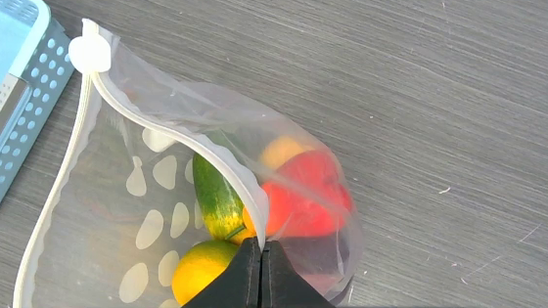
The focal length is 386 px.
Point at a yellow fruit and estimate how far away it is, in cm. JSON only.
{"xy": [199, 268], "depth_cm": 29.1}
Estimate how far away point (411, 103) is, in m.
0.380
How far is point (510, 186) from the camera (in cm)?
37.4
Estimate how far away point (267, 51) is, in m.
0.386
